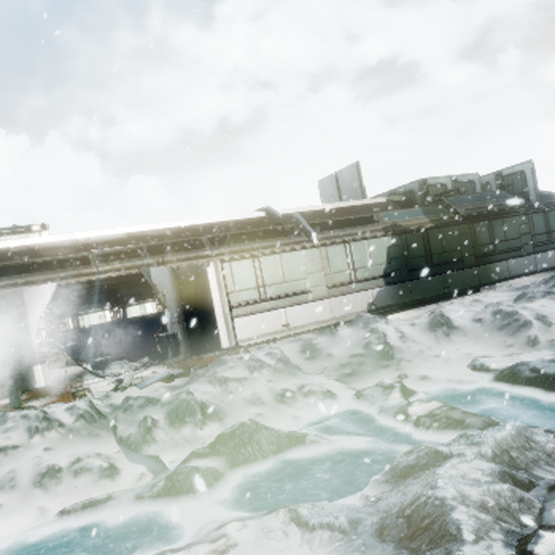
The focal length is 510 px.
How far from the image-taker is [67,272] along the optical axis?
13781 mm

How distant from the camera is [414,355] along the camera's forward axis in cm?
1266

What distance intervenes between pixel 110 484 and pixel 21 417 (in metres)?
2.62

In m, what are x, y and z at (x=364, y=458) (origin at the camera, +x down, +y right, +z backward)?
(2.88, 1.36, -7.94)

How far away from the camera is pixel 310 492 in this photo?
7.26 meters

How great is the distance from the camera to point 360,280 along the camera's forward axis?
59.0 feet

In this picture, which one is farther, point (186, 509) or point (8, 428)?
point (8, 428)

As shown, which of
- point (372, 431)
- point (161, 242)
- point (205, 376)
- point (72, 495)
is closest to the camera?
point (72, 495)

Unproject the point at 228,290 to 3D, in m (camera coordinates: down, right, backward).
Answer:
(0.45, -1.55, -15.49)

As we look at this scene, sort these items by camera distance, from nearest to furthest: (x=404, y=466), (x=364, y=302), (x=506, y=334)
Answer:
1. (x=404, y=466)
2. (x=506, y=334)
3. (x=364, y=302)

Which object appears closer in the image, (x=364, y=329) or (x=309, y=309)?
(x=364, y=329)

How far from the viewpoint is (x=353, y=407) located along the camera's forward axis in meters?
10.5

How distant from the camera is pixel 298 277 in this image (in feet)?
55.0

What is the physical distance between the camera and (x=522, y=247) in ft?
73.3

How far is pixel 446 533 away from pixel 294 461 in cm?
398

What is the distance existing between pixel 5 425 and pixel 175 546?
16.4ft

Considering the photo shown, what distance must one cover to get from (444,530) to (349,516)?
134 cm

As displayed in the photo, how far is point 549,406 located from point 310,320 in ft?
28.6

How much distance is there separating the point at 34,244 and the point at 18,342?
441 centimetres

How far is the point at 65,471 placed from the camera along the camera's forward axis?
25.7 feet

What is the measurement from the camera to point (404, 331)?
14066 millimetres

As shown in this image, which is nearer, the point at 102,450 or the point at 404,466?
the point at 404,466

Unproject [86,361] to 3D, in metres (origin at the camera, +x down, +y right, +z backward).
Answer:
(3.42, -7.63, -19.59)
